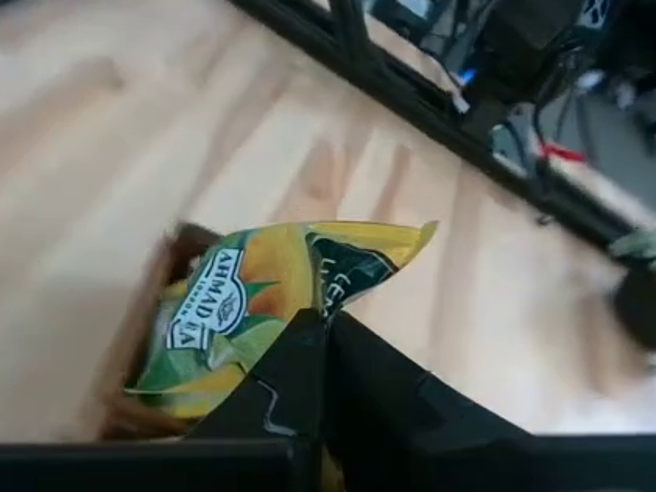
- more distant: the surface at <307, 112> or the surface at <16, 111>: the surface at <307, 112>
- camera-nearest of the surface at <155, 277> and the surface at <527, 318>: the surface at <155, 277>
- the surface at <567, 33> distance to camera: 0.439 m
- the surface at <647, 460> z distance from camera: 0.036 m
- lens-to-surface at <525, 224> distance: 0.524 m
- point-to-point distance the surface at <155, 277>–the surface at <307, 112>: 0.236 m
